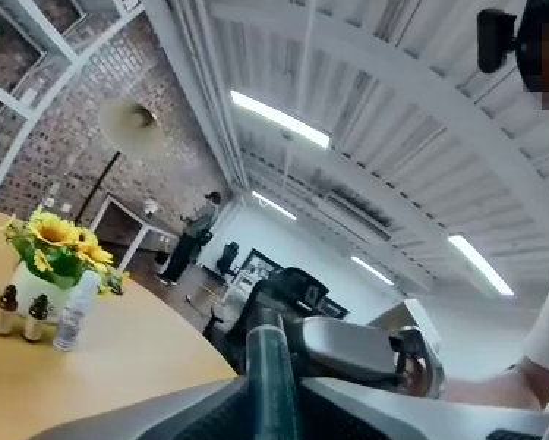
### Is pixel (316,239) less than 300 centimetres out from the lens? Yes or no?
No

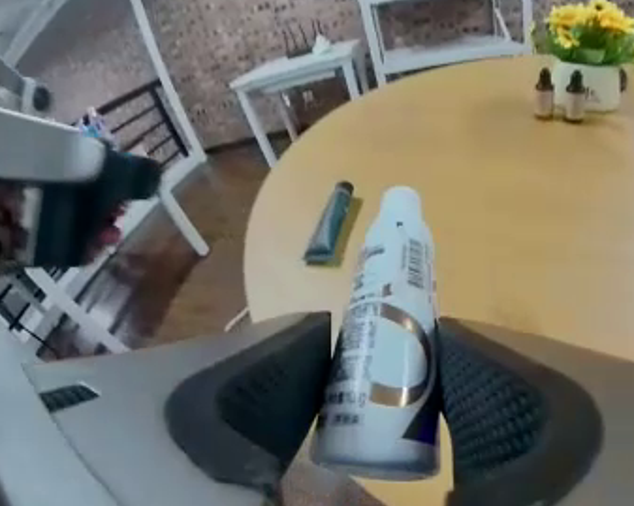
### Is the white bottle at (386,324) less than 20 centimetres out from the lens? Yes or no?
Yes

